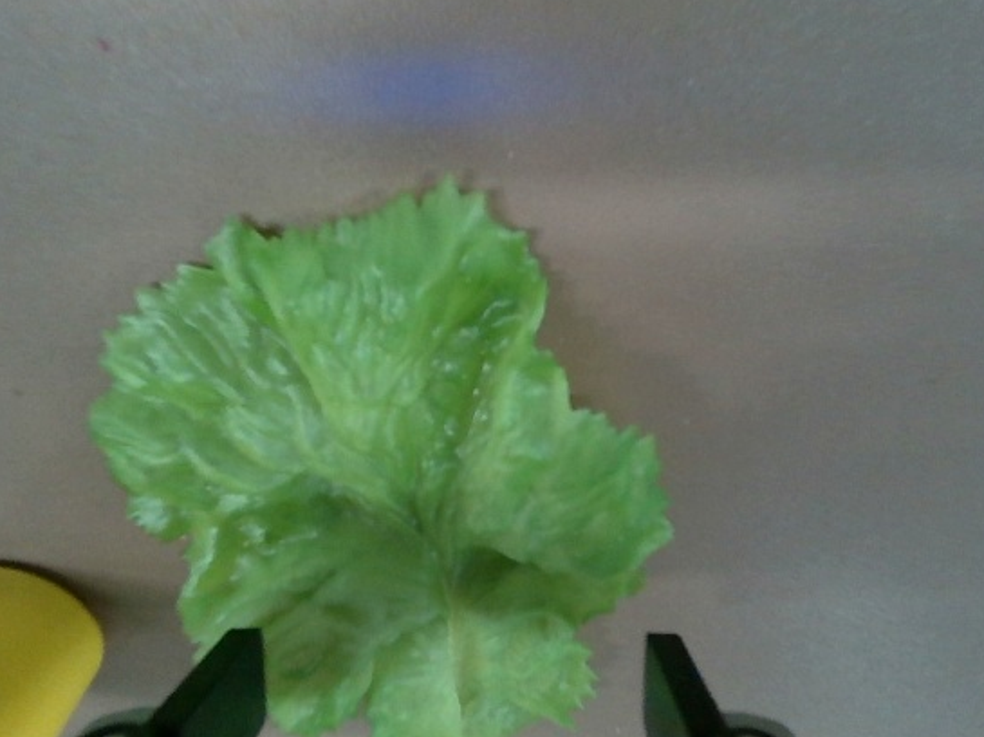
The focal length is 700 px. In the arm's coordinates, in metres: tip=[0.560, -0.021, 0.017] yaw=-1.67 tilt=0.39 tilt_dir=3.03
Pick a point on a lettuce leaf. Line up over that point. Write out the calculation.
Lettuce leaf: at (380, 486)
Spot straight below the gripper: (461, 637)
Error right in the picture ≈ -0.016 m
Error up in the picture ≈ 0.042 m
Picture right, in the arm's axes = (cos(yaw), sin(yaw)) = (cos(-1.67), sin(-1.67)) = (-0.099, -0.995)
Picture up, in the arm's axes = (-sin(yaw), cos(yaw)) = (0.995, -0.099)
Move = error right * picture right + error up * picture up = -0.016 * (-0.099, -0.995) + 0.042 * (0.995, -0.099) = (0.043, 0.012) m
New position = tip + move = (0.560, -0.021) + (0.043, 0.012) = (0.603, -0.009) m
Distance to move = sqrt(0.043^2 + 0.012^2) = 0.045 m
Lined up to begin with (within 0.02 m)? 0.045 >= 0.02, so no
